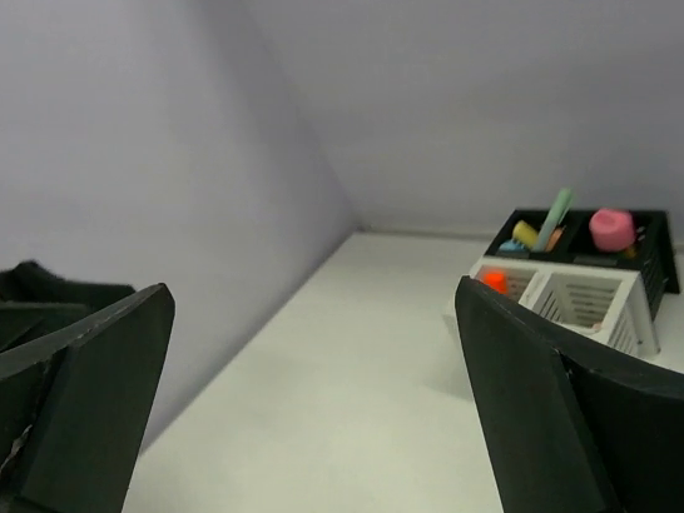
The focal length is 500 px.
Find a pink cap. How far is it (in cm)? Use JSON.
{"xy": [610, 227], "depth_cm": 55.3}
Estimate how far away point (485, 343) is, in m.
0.122
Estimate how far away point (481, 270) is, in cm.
61.9
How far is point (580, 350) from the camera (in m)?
0.089
